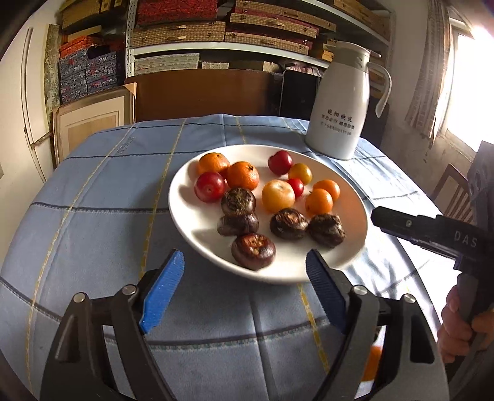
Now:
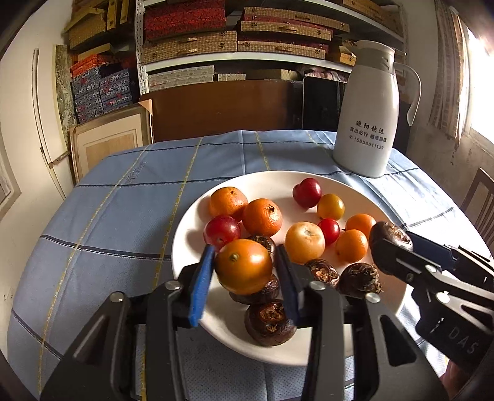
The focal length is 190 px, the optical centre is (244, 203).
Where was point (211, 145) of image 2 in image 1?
[194, 124]
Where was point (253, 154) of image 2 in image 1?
[233, 133]
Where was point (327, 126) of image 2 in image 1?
[303, 116]
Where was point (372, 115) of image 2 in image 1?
[342, 106]
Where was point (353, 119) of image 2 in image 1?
[325, 108]
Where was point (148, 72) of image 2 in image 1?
[135, 56]
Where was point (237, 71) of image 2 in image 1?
[221, 60]
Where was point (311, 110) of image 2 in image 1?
[288, 101]
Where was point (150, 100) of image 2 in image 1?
[135, 83]
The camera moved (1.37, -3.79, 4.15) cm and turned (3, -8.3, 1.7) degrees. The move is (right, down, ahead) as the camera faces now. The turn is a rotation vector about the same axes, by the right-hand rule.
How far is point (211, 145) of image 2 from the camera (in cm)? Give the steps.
In image 1: (194, 124)
Lens distortion: too large to triangulate
Estimated depth ≈ 45.8 cm
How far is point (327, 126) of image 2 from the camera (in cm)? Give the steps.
In image 1: (303, 116)
Lens distortion: too large to triangulate
Estimated depth ≈ 99.9 cm
